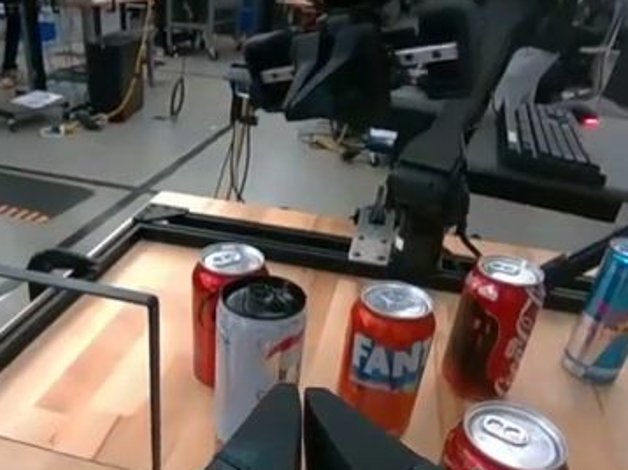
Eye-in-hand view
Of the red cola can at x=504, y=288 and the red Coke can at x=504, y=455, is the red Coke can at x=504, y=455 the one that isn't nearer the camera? No.
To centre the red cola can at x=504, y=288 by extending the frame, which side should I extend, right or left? Right.
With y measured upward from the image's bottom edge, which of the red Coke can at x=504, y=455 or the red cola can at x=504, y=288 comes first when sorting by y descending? The red cola can.
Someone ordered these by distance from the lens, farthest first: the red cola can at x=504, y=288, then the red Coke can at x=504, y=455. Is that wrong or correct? Correct.
